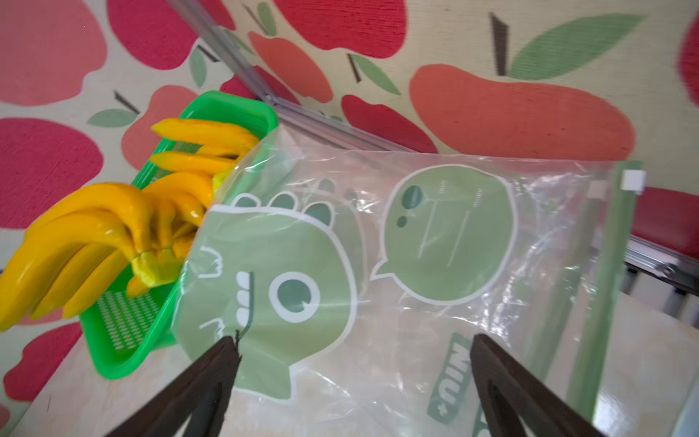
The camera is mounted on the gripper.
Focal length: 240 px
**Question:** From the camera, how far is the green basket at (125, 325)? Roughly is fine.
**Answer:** approximately 364 millimetres

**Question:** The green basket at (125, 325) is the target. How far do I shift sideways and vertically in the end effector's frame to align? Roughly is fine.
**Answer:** 337 millimetres to the left, then 214 millimetres down

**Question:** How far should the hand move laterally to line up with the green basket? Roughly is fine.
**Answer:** 337 millimetres to the left

